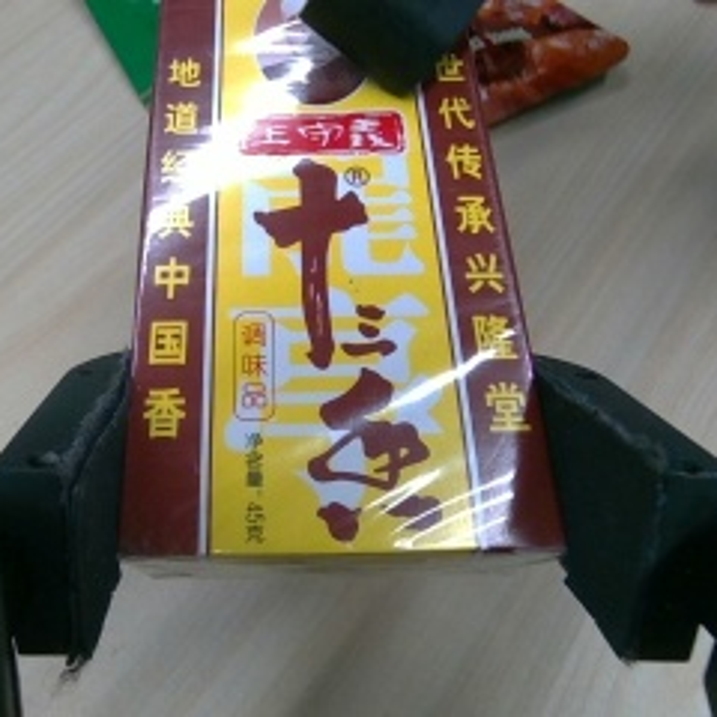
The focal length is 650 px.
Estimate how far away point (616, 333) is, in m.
0.176
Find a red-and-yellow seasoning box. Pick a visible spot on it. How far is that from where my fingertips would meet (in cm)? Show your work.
Where the fingertips would meet: pixel (327, 402), depth ≈ 11.4 cm
Red-and-yellow seasoning box: pixel (336, 428), depth ≈ 8.0 cm
Ahead = object depth - fingertip depth = 8.0 - 11.4 = -3.4 cm
Right of the fingertips ≈ -0.2 cm
Down from the fingertips ≈ 0.1 cm
Distance = √(ahead² + right² + down²) = √((-3.4)² + (-0.2)² + 0.1²) = 3.4 cm
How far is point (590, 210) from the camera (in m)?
0.199
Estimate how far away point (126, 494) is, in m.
0.078
